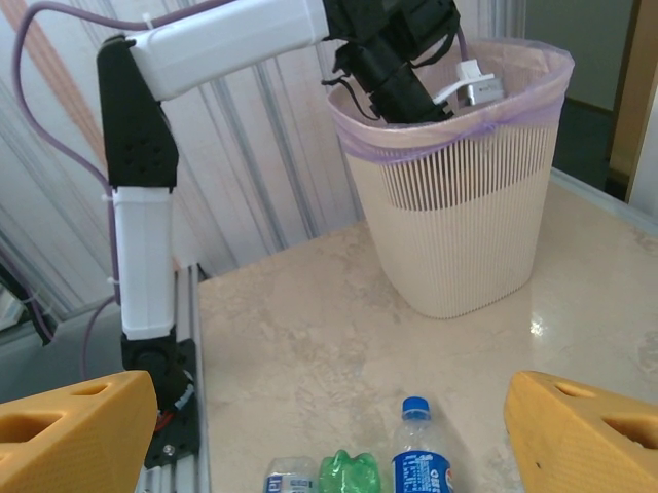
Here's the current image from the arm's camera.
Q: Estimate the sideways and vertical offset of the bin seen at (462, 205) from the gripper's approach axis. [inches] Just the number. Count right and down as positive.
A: +5.7, +3.6
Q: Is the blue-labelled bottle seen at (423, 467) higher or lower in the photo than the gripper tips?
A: Lower
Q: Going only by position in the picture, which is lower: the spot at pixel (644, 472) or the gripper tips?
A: The spot at pixel (644, 472)
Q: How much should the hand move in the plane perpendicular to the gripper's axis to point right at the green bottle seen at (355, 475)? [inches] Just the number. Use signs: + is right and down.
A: +1.0, +11.9
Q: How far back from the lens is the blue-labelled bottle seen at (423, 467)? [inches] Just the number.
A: 14.9
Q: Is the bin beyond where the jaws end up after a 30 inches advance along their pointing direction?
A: No
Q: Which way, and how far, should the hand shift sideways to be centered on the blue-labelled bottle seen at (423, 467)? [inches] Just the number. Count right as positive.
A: +3.5
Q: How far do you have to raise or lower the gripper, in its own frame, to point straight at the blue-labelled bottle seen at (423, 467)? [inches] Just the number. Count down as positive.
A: +11.3
